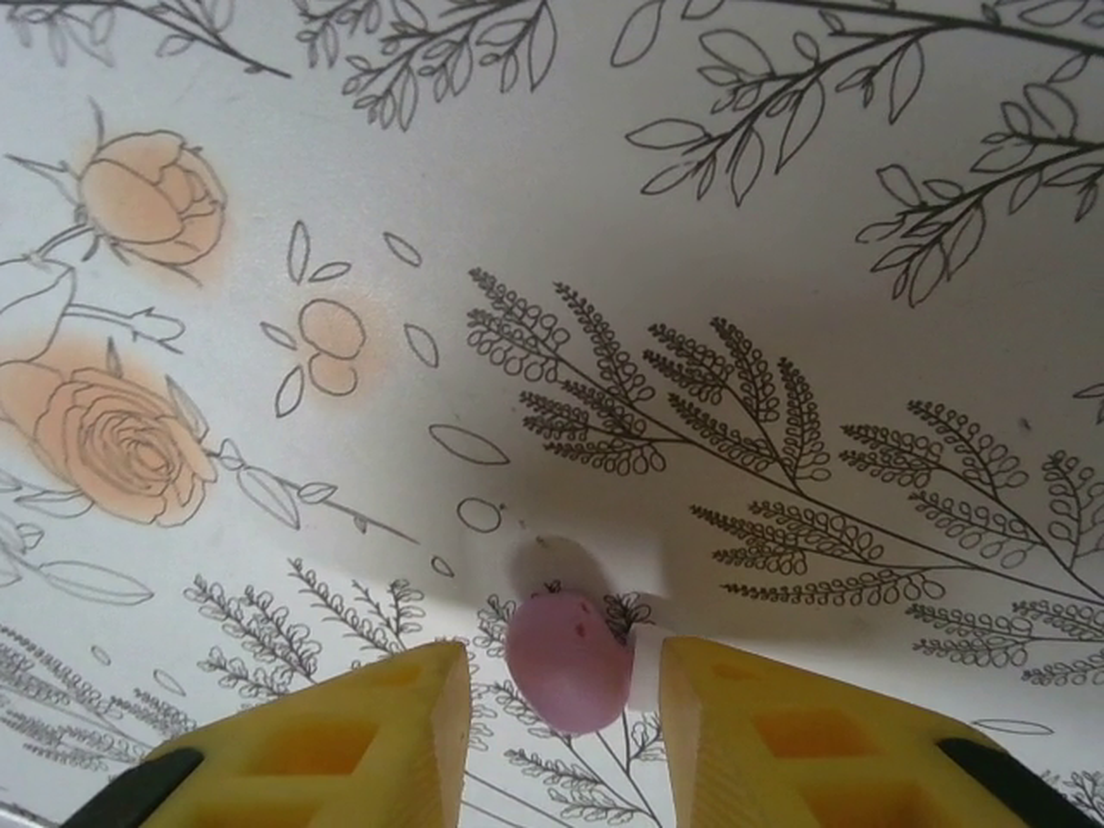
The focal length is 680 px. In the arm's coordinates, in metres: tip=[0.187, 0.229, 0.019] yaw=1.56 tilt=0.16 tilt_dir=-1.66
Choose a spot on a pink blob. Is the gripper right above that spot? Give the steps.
Pink blob: at (570, 664)
Spot straight below the gripper: (565, 670)
Offset right in the picture ≈ 0.001 m
Offset up in the picture ≈ 0.001 m
Picture right, in the arm's axes = (cos(yaw), sin(yaw)) = (cos(1.56), sin(1.56)) = (0.011, 1.000)
Picture up, in the arm's axes = (-sin(yaw), cos(yaw)) = (-1.000, 0.011)
Move = offset right × picture right + offset up × picture up = 0.001 × (0.011, 1.000) + 0.001 × (-1.000, 0.011) = (-0.001, 0.001) m
Target = tip + move = (0.187, 0.229) + (-0.001, 0.001) = (0.186, 0.230) m
Length of the move = √((-0.001)² + 0.001²) = 0.001 m
Lined up (within 0.02 m)? 0.001 < 0.02, so yes
